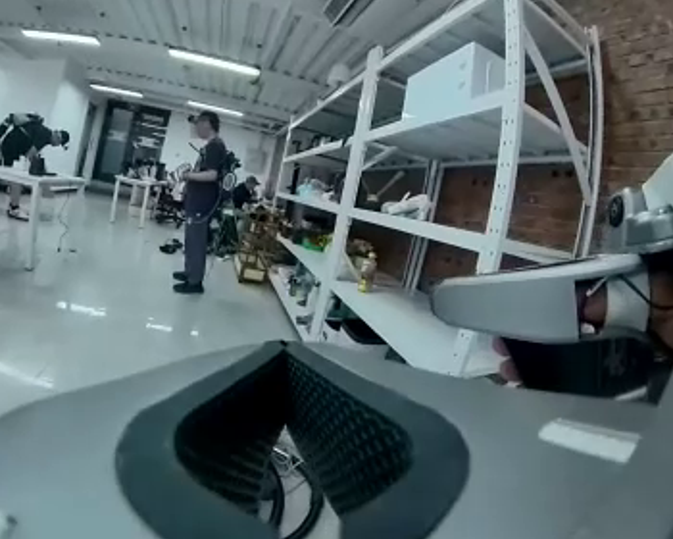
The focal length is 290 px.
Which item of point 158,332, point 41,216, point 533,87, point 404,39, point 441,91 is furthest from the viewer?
point 41,216

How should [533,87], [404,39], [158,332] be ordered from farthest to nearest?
[404,39] > [158,332] > [533,87]

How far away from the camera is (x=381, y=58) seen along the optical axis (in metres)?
1.40

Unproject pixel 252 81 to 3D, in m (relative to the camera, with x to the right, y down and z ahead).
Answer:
(-1.159, -2.702, 3.514)

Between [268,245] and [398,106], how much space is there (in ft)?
6.68

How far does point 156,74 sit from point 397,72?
485.2cm

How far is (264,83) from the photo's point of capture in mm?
4110

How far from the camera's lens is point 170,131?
14.083ft

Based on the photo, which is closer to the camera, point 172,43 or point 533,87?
point 533,87

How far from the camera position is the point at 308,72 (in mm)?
3631

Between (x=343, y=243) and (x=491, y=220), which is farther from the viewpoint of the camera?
(x=343, y=243)

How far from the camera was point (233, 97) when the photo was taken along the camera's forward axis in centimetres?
457.8

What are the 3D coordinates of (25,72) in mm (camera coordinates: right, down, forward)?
(-5072, -3009, 2386)

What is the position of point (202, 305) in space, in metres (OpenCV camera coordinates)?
(-1.061, 0.320, 2.224)

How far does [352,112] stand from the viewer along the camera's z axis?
2.36m

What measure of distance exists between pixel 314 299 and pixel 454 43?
1.82 metres

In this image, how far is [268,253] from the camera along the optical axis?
3234mm

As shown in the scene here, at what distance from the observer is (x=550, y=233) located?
4.006ft

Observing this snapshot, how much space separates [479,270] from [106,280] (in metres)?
2.56

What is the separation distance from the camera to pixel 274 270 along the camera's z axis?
303.6 centimetres

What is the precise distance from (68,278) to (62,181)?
2.643 feet
